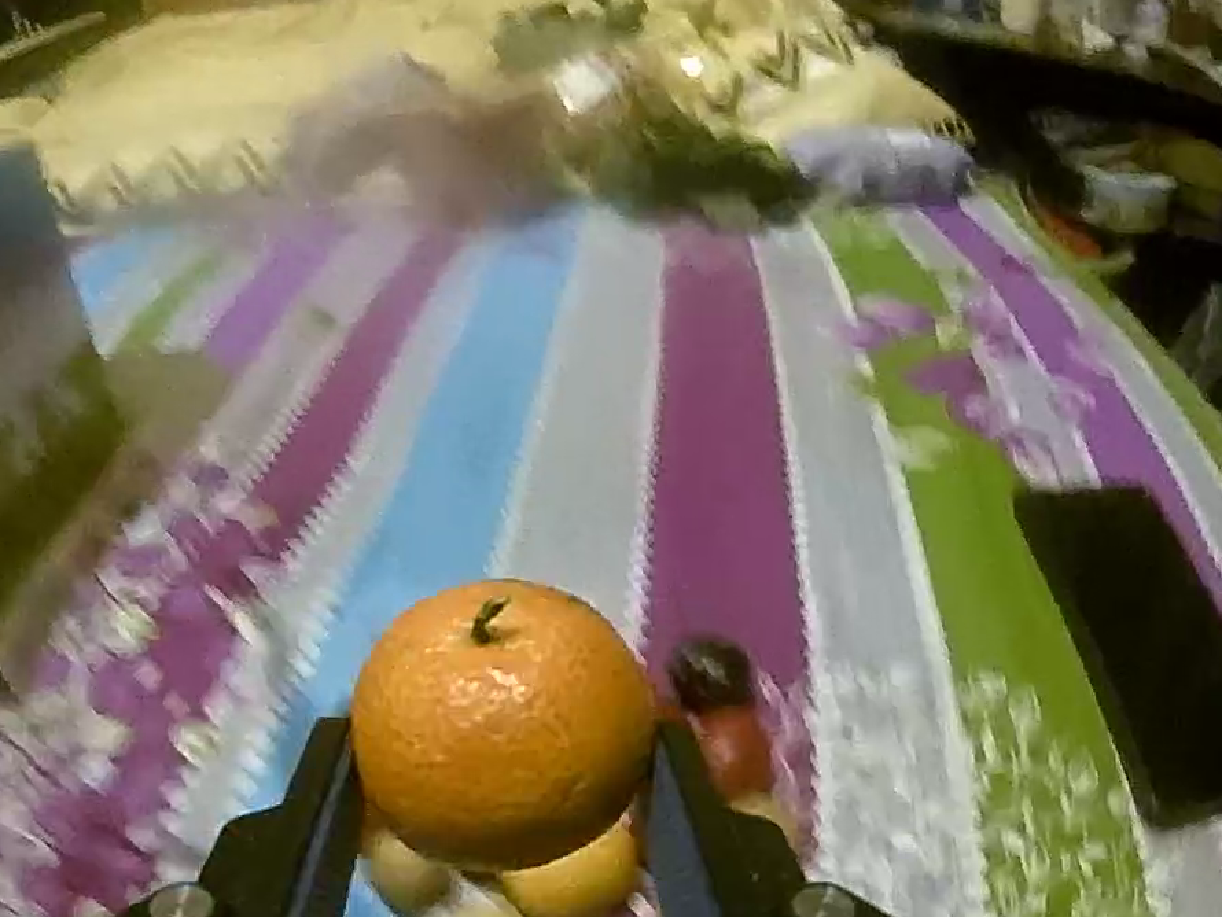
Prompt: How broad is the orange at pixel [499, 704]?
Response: Approx. 4.1 cm

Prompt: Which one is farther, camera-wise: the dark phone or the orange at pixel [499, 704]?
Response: The dark phone

